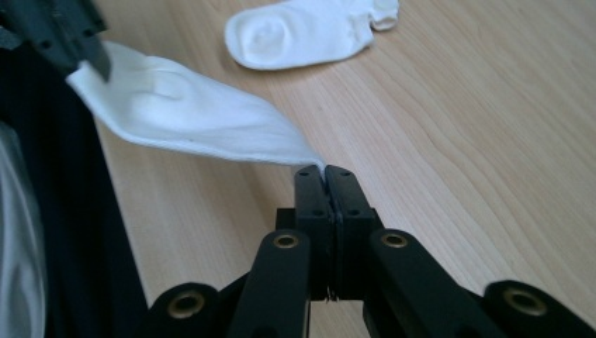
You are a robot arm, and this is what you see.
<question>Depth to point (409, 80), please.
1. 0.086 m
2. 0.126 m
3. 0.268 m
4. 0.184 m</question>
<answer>3. 0.268 m</answer>
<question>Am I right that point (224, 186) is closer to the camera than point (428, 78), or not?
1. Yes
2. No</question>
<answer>1. Yes</answer>
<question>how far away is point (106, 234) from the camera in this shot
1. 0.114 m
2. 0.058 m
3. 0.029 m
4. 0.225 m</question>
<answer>4. 0.225 m</answer>
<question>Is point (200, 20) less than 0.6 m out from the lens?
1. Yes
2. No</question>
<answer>1. Yes</answer>
